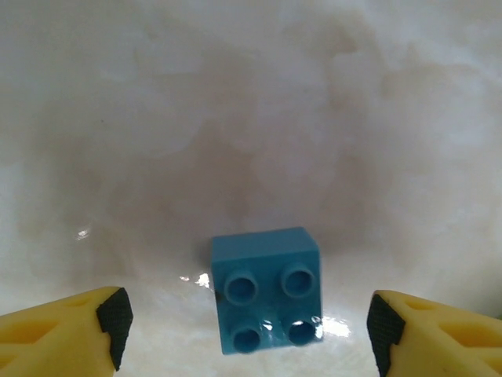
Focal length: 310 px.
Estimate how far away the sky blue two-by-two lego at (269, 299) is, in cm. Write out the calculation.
Physical span ~ 3.5 cm
Edges: (262, 232), (275, 347)
Apparent span = sqrt((275 - 262)**2 + (347 - 232)**2) = 116 px
Depth = focal length * physical span / apparent span = 310 * 3.5 / 116 = 9.4 cm
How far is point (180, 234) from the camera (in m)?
0.104
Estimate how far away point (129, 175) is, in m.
0.099
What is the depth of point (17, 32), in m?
0.088
